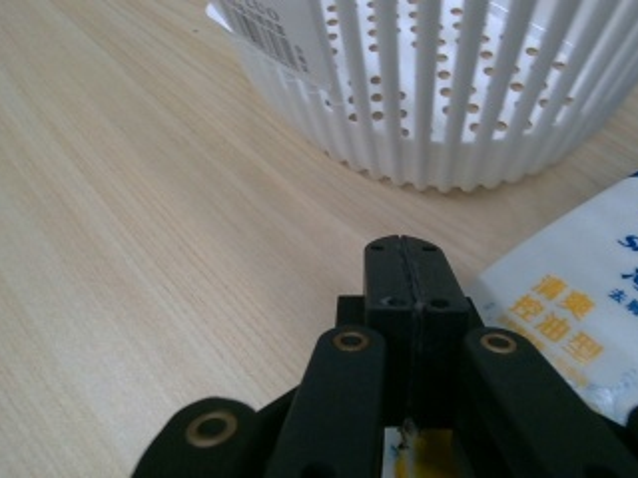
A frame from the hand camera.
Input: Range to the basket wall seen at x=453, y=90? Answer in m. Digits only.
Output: 0.094
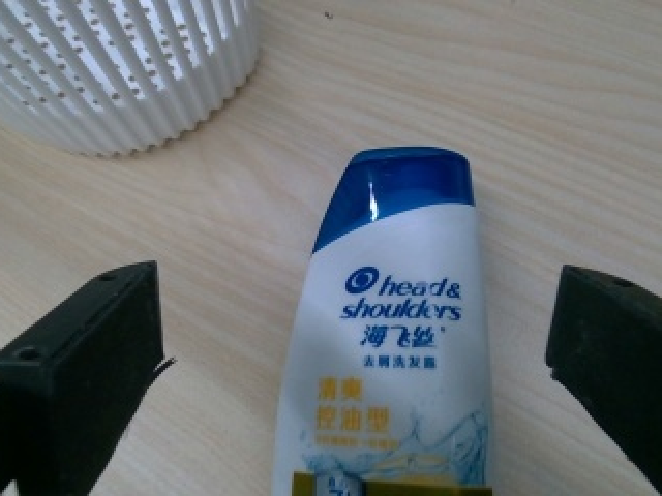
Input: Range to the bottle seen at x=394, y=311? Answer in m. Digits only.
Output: 0.124
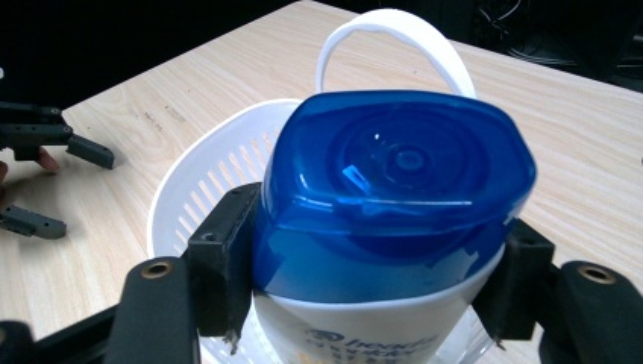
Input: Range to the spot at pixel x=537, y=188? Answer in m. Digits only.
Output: 0.244
